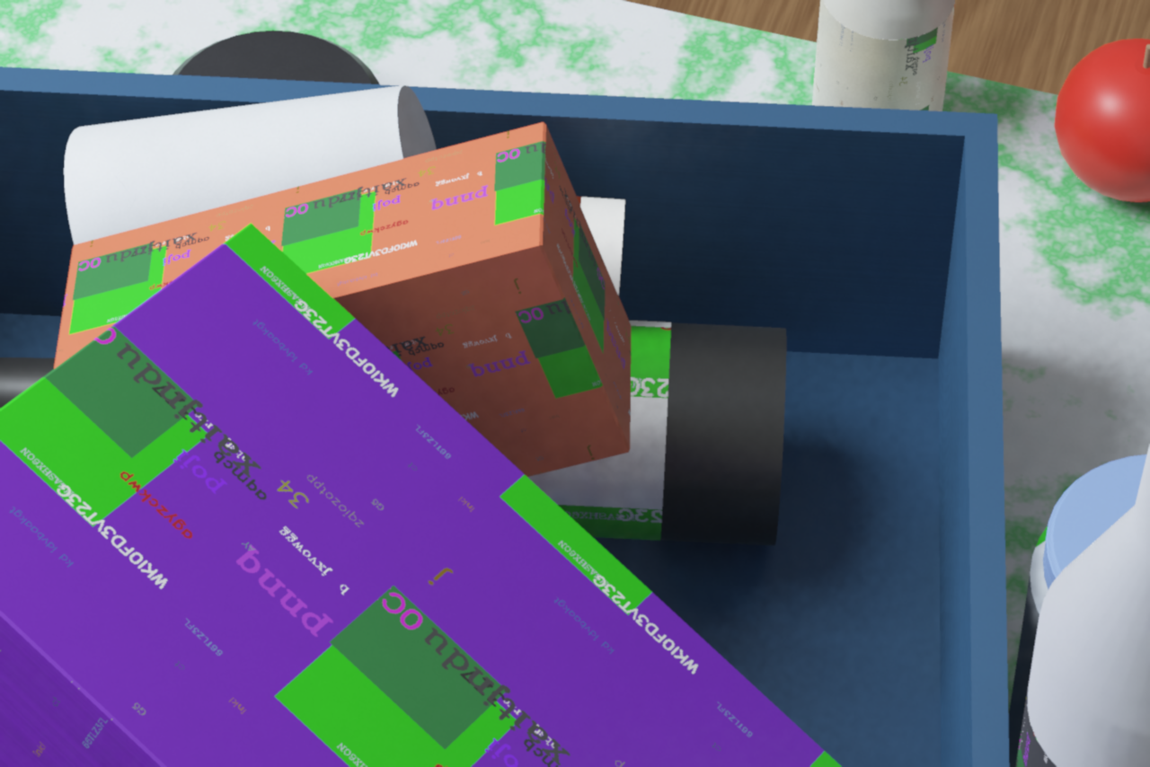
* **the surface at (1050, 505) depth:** 1.65 metres
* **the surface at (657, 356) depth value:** 1.59 metres
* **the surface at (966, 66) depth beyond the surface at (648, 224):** 1.03 metres
